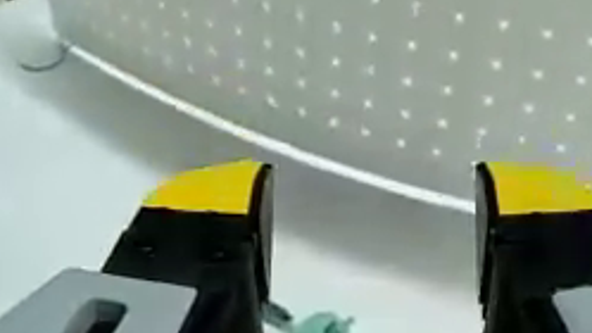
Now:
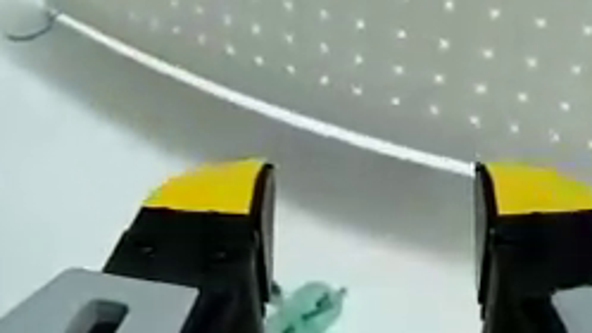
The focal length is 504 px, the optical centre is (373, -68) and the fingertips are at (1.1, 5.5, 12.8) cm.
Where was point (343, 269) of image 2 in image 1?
[349, 298]
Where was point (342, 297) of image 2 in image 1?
[349, 326]
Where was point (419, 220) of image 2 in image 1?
[422, 252]
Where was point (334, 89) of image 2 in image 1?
[343, 131]
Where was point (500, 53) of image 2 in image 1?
[500, 100]
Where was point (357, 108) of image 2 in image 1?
[365, 149]
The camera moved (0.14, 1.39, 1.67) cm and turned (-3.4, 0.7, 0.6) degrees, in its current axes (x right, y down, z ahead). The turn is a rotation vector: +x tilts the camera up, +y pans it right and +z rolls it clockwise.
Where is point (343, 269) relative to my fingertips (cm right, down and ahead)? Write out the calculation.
Match in image 1: (349, 298)
Lens distortion: too large to triangulate
Estimated depth ≈ 23.3 cm
Right of the camera ≈ -1.7 cm
Down from the camera ≈ 18.7 cm
Offset = (right, down, depth) − fingertips = (-1.7, 18.7, 23.3) − (1.1, 5.5, 12.8) = (-2.8, 13.2, 10.5) cm
Would closing now pinch that exact spot? no
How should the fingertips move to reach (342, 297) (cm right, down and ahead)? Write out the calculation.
Match in image 1: (349, 326)
Lens distortion: too large to triangulate
Estimated depth ≈ 21.5 cm
Right of the camera ≈ -1.6 cm
Down from the camera ≈ 19.3 cm
Offset = (right, down, depth) − fingertips = (-1.6, 19.3, 21.5) − (1.1, 5.5, 12.8) = (-2.7, 13.8, 8.7) cm
Would closing now pinch that exact spot? no
